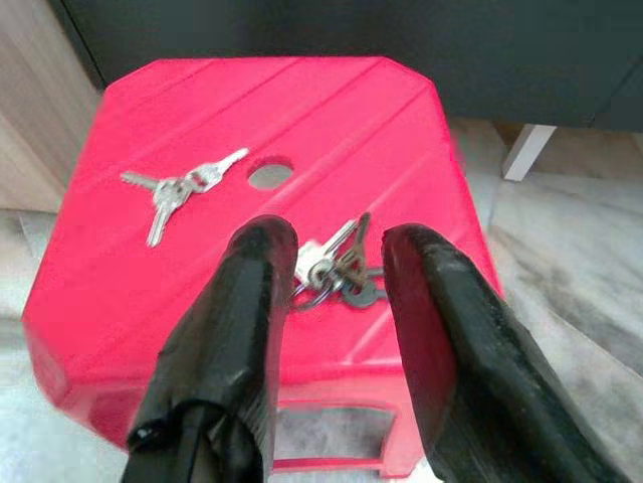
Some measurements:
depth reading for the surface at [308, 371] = 0.183 m.
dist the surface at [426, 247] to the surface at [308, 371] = 0.124 m.
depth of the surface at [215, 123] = 0.277 m.
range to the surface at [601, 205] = 0.784 m.
